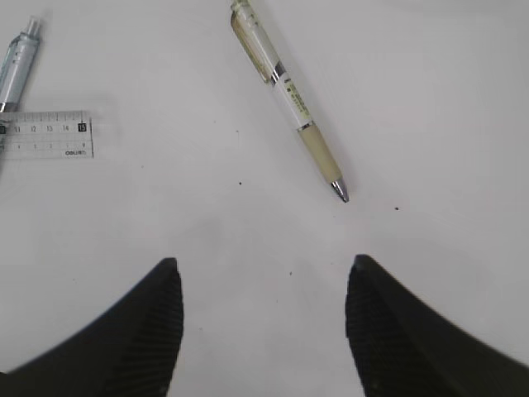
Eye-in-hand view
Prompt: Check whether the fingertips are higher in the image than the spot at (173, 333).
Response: Yes

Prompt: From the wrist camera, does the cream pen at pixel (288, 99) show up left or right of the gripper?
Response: Right

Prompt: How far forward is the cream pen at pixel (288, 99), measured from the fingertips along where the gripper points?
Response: 14.2 cm

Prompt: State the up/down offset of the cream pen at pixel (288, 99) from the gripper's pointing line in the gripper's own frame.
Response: Up by 1.8 cm

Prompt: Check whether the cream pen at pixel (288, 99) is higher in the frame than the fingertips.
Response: Yes

